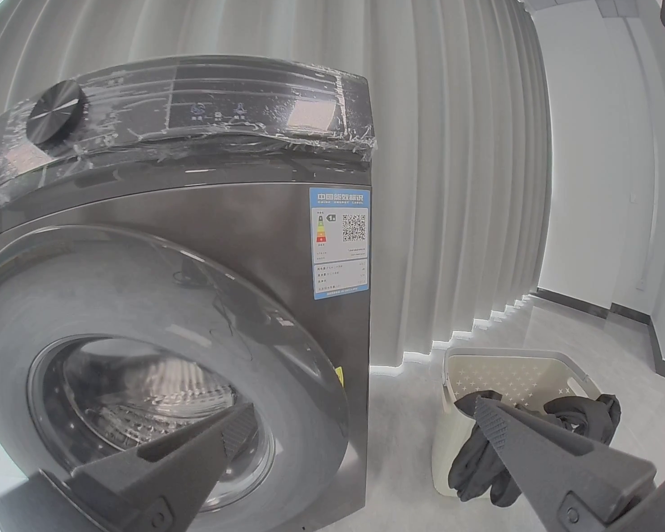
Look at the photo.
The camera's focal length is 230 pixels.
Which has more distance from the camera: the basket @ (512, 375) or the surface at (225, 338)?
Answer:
the basket @ (512, 375)
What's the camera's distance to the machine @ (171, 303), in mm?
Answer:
about 160 mm
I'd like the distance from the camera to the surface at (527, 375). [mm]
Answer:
about 478 mm
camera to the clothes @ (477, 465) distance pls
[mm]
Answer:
about 275 mm
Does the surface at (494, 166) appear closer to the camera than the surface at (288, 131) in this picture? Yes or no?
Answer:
no
